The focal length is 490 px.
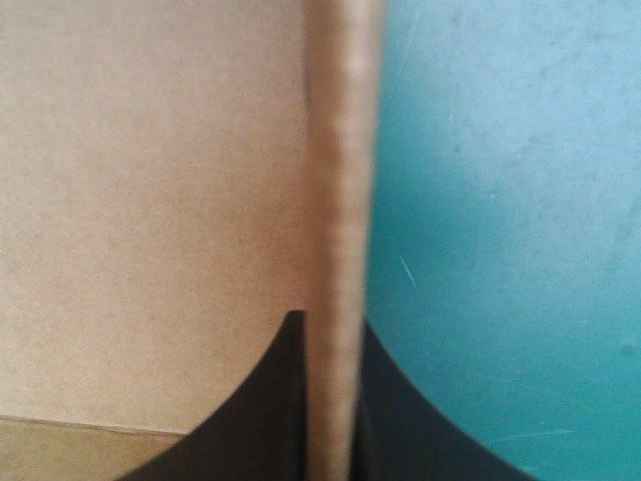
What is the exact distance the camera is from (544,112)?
14.8 centimetres

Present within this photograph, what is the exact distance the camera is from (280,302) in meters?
0.166

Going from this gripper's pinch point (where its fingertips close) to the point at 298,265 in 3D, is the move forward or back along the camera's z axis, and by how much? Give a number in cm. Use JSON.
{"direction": "forward", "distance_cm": 3.9}

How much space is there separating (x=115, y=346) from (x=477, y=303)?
0.128 metres

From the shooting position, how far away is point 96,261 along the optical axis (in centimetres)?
17.1

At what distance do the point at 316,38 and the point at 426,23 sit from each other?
0.033m

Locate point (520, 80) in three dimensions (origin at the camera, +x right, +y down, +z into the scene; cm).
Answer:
(5.9, -4.0, 14.6)

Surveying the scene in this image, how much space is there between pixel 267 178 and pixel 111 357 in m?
0.090

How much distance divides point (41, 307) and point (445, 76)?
0.159m

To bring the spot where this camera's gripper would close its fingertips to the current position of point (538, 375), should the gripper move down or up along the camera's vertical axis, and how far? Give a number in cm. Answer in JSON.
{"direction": "down", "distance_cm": 2.2}

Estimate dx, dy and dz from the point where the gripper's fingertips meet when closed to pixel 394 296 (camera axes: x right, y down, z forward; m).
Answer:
(0.024, -0.005, 0.048)

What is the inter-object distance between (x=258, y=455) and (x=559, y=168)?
0.418ft

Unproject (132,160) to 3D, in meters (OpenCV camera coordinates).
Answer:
(-0.060, -0.018, 0.159)

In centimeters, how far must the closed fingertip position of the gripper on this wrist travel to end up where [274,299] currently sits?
4.7

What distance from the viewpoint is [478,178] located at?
0.156 metres

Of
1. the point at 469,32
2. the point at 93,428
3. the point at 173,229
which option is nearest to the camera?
the point at 469,32

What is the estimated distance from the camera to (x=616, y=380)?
0.168m

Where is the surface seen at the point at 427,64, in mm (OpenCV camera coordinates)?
(32, -45, 148)

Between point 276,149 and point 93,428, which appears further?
point 93,428

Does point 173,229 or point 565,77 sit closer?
point 565,77

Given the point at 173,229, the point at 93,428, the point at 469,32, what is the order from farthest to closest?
1. the point at 93,428
2. the point at 173,229
3. the point at 469,32

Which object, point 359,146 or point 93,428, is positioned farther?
point 93,428

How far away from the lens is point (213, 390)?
18.0 cm

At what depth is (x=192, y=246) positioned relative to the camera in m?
0.165

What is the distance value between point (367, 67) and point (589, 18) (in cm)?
6.3

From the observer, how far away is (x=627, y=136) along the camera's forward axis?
14.6cm

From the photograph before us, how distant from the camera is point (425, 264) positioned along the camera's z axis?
16.6cm
